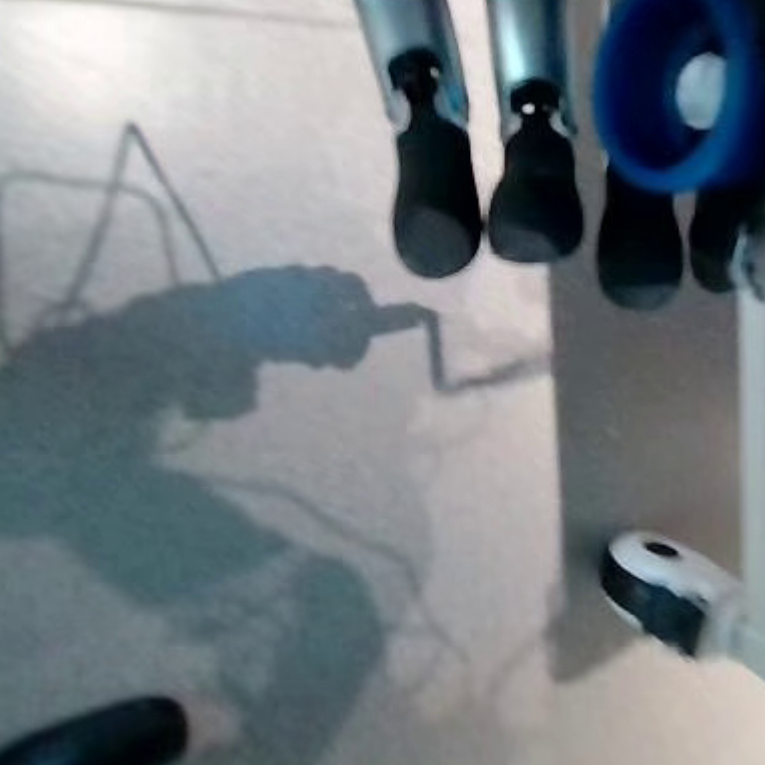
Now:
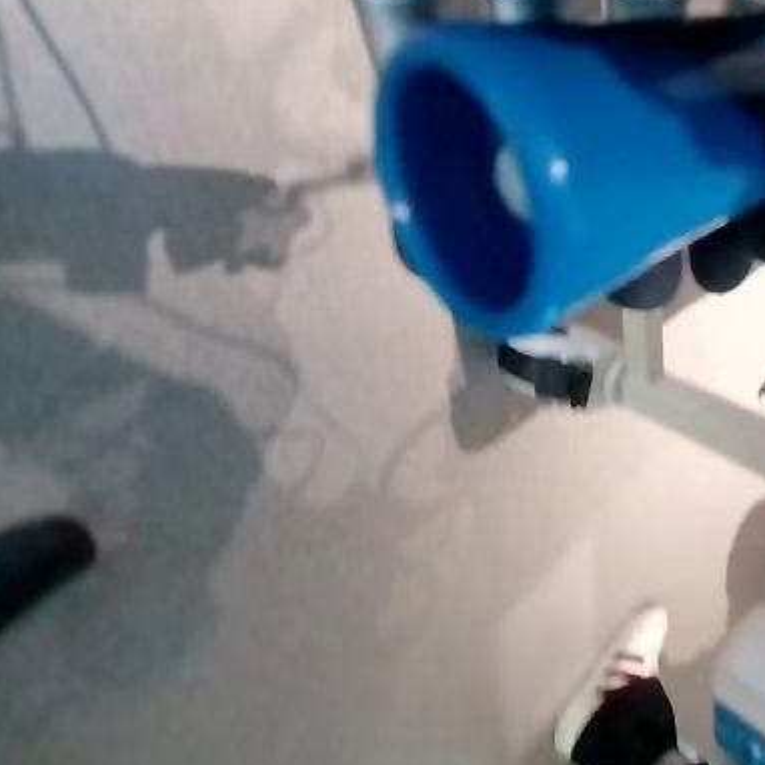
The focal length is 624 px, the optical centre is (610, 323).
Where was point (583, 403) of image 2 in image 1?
[693, 649]
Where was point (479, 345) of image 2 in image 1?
[582, 555]
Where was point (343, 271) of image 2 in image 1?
[474, 472]
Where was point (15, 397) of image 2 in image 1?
[165, 570]
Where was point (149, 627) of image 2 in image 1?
out of view
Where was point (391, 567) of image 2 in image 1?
out of view
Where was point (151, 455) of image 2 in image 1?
[262, 643]
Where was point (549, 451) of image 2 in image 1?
[645, 690]
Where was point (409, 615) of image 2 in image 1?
out of view
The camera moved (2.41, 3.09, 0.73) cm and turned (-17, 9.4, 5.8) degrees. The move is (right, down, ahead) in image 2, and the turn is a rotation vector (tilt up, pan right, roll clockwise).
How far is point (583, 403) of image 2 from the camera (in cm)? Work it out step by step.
Match in image 1: (693, 649)
Lens distortion: small
Without the rotation = (693, 649) rotated by (17, -9.4, -5.8) degrees = (607, 434)
Parallax in y = 434 - 403 = 31 px
Pixels from centre = 434 - 323 = 111 px
Depth = (focal length · move down - pixels from centre · move ahead) / parallax = (624 · 3.09 - 111 · 0.73) / 31 = (1928.16 - 81.03) / 31 = 1847.13 / 31 = 59.6 cm
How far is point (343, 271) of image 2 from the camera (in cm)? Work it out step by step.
Match in image 1: (474, 472)
Lens distortion: small
Without the rotation = (474, 472) rotated by (17, -9.4, -5.8) degrees = (374, 305)
Parallax in y = 305 - 271 = 34 px
Pixels from centre = 305 - 323 = -18 px
Depth = (focal length · move down - pixels from centre · move ahead) / parallax = (624 · 3.09 - (-18) · 0.73) / 34 = (1928.16 - (-13.14)) / 34 = 1941.3 / 34 = 57.1 cm
